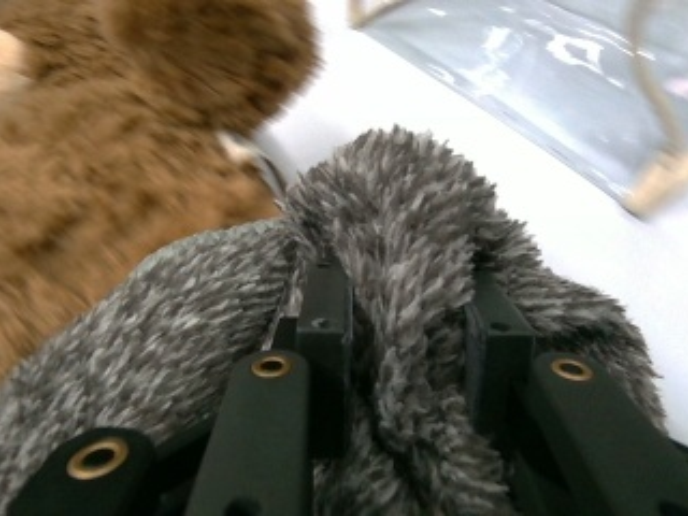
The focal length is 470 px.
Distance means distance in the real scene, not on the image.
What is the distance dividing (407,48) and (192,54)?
0.189m

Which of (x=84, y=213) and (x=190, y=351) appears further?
(x=84, y=213)

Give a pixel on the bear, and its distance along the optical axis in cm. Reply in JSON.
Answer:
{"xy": [74, 203], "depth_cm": 15.8}

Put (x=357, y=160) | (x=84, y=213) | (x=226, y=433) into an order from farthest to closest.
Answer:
(x=84, y=213) > (x=357, y=160) > (x=226, y=433)

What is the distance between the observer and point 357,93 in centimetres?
29.8

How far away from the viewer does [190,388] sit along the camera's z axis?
8.7cm

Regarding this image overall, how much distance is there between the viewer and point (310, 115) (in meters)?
0.296

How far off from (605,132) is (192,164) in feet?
0.654

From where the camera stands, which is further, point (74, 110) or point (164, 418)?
point (74, 110)

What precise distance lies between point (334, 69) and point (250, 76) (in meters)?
0.163

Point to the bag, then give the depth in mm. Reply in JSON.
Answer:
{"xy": [624, 74], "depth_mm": 255}

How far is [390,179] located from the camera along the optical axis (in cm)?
9.9

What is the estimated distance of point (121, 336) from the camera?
9.2 cm

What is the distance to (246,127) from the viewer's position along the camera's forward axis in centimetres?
18.1

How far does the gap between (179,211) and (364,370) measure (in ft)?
0.341

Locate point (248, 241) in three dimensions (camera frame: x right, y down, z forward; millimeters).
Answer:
(-24, -4, 116)

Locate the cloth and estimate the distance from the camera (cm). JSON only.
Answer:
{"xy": [398, 267], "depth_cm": 8.7}

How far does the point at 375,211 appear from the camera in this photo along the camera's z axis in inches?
3.77

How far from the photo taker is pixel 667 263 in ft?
0.609

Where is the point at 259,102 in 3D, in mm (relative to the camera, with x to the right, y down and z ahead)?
(-32, -59, 177)
